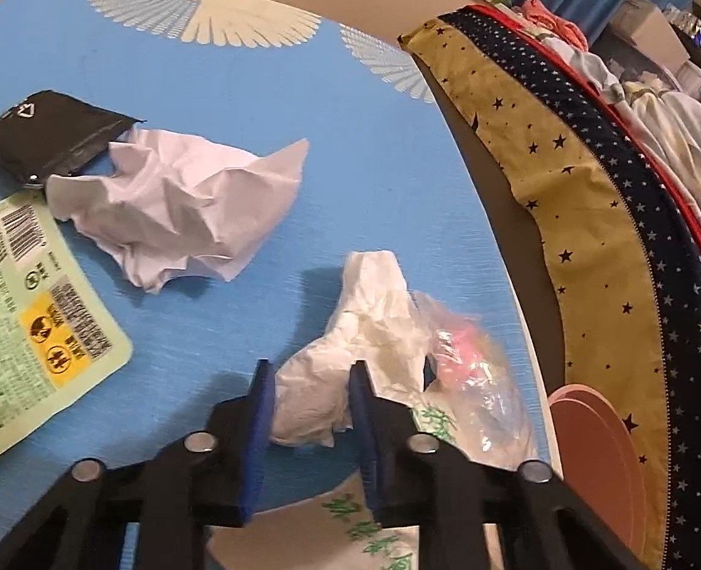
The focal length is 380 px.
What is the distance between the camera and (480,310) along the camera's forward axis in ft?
0.671

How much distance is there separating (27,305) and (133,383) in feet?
0.160

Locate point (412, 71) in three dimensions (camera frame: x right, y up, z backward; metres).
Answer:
(0.074, 0.235, -0.370)

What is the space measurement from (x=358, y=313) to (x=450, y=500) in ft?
0.299

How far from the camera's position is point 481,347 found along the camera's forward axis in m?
0.173

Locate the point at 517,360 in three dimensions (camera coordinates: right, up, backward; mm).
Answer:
(93, -41, -194)

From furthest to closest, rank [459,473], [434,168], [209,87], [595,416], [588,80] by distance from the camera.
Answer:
[588,80], [595,416], [434,168], [209,87], [459,473]

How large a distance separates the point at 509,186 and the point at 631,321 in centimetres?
30.2

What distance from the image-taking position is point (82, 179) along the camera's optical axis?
0.346 ft

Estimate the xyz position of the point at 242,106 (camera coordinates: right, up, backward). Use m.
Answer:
(-0.066, 0.113, -0.214)

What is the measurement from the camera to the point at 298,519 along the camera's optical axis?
92mm

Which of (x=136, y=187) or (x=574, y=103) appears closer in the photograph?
(x=136, y=187)

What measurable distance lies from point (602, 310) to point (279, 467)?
414 mm

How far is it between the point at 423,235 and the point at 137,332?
0.533 feet

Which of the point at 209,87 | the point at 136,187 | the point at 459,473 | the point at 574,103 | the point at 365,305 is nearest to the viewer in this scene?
the point at 459,473

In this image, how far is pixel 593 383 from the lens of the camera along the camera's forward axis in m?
0.363

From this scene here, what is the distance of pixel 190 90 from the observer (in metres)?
0.200

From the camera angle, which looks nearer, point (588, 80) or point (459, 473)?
point (459, 473)

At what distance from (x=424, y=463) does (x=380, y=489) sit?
0.011m

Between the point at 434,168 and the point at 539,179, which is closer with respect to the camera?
the point at 434,168

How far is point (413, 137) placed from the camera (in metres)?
0.282

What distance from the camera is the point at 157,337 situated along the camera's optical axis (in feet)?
0.391

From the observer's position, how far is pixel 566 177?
0.436m
